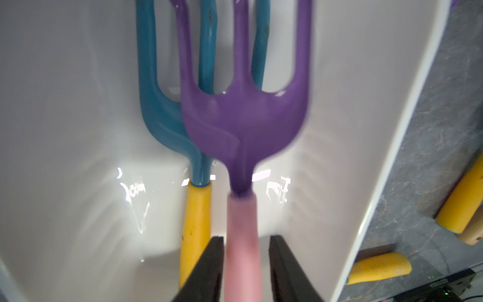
Give me the side offset to the blue rake near x=156, y=109, measured from the fingertips. No need to be exact. Tell me briefly. 49 mm to the left, more or less.
fingertips to the blue rake near x=156, y=109, forward component along the approach axis only? No need to be exact. Tell me briefly. Estimated 32 mm.
To aim straight at the blue rake near x=156, y=109, how far up or down in the gripper's frame should the gripper travel? No need to be exact. Tell me briefly. That's 63 mm up, gripper frame.
